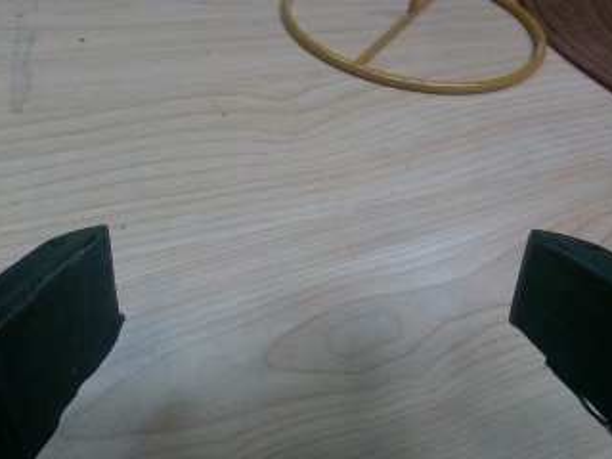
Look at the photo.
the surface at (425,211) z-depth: 6.5 in
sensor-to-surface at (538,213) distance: 6.7 in
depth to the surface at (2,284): 2.4 in
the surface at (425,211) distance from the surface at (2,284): 5.5 in
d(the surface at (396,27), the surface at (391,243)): 6.3 in
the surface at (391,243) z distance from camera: 6.0 in
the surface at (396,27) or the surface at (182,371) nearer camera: the surface at (182,371)
